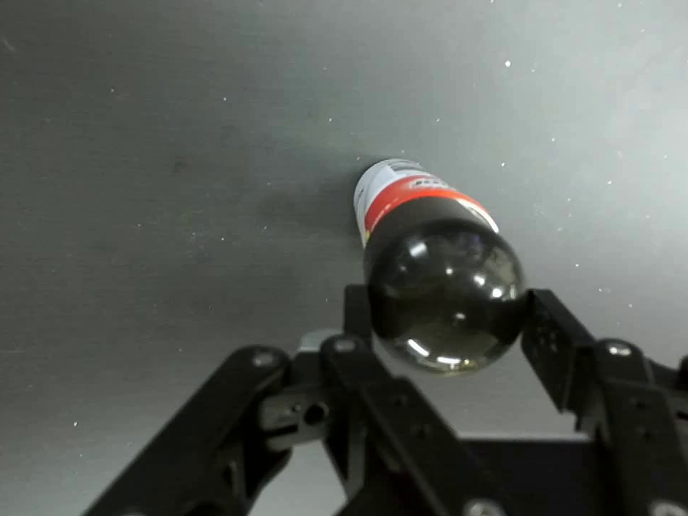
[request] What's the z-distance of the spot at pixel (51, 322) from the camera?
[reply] 37.2 cm
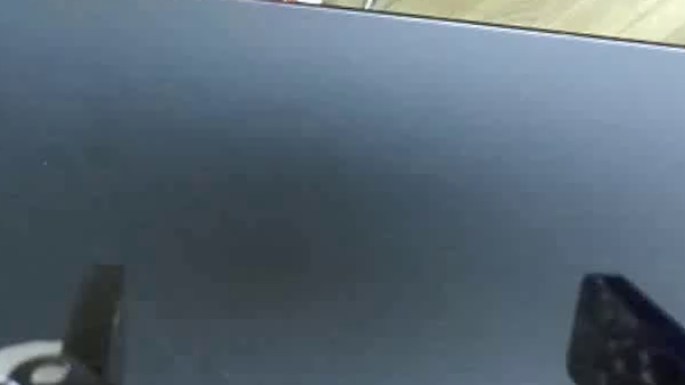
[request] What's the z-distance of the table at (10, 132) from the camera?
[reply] 42.6 cm
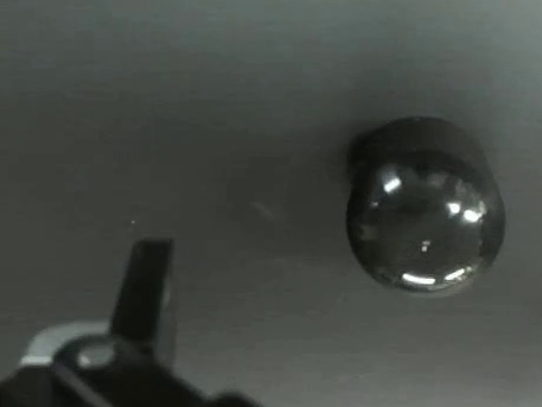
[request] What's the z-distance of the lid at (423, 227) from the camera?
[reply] 27.2 cm
